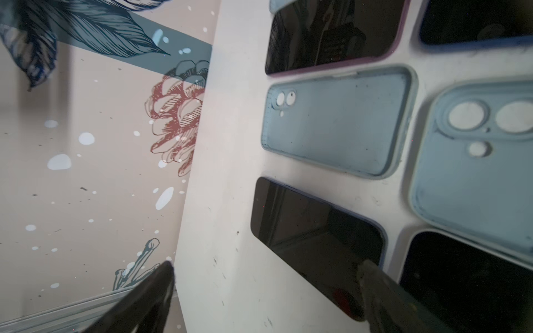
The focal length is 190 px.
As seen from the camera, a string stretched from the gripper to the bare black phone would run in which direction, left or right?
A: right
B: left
A
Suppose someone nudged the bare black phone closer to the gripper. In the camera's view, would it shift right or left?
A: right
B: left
B
